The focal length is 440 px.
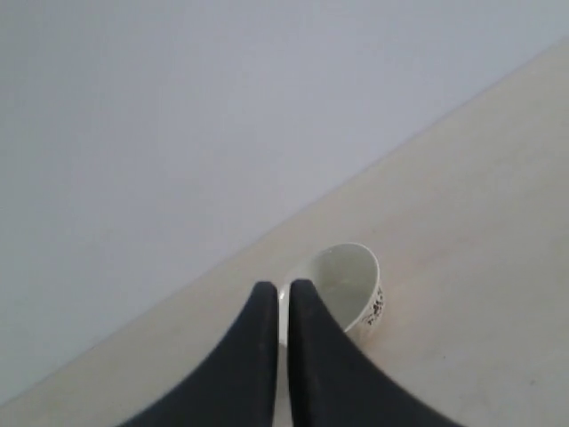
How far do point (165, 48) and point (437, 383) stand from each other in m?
0.494

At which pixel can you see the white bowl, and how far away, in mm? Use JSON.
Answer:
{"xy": [351, 283], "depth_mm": 480}

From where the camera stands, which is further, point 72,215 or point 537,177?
point 72,215

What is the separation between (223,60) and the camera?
1.935ft

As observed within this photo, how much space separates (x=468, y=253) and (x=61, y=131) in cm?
54.1

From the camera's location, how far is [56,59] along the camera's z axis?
571 mm

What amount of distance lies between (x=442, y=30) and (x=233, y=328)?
609 mm

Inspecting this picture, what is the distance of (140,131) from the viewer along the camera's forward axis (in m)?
0.624

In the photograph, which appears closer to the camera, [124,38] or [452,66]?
[124,38]

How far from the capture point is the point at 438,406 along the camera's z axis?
0.341 metres

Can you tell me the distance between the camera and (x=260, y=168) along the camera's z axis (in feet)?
2.189

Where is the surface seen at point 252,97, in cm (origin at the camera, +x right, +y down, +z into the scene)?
(-4.4, -13.8, 61.6)

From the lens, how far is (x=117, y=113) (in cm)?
60.9

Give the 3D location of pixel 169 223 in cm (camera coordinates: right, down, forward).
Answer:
(-18.1, 4.5, 69.6)

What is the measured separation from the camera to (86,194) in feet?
2.164

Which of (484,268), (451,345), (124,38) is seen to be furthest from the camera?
(124,38)

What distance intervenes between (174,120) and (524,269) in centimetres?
46.5

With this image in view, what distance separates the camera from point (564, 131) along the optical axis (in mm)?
480
